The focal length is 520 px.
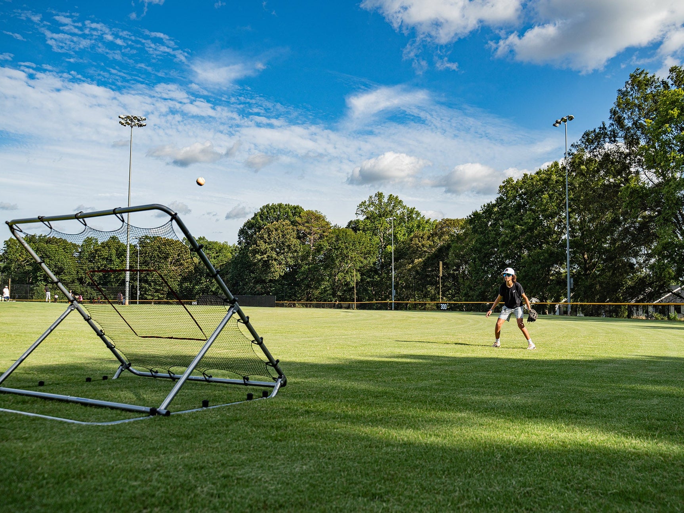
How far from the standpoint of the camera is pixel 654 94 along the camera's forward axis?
45.4m

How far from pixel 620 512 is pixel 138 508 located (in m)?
2.88

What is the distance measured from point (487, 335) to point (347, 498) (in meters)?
15.6

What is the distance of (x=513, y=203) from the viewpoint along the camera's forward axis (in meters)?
57.9

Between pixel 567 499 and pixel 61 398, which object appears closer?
pixel 567 499

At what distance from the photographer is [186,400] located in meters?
6.23

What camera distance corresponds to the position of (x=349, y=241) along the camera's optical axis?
79.8 meters

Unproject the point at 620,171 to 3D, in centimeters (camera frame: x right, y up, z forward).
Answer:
(2646, 807, 4872)

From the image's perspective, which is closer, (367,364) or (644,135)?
(367,364)

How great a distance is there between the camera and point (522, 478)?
3.67 metres

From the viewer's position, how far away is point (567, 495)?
3373mm

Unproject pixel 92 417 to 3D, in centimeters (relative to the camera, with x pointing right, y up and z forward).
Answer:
(-247, -160, 520)

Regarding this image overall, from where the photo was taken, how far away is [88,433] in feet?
15.1

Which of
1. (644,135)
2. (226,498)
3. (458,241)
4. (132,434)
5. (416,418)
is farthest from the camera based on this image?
(458,241)

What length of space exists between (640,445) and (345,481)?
2.80 m

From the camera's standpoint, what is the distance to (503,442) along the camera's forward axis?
456 centimetres

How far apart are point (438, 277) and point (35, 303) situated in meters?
50.1

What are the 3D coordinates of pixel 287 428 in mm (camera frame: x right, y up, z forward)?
(-512, -1624, 4899)

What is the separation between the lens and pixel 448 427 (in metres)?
5.06

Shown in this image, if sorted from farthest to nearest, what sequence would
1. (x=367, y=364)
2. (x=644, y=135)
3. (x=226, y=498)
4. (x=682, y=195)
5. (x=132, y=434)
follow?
(x=644, y=135) > (x=682, y=195) > (x=367, y=364) > (x=132, y=434) > (x=226, y=498)

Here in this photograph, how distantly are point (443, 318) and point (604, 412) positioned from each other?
28.1 metres

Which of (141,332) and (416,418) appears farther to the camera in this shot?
(141,332)

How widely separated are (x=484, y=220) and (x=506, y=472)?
197ft
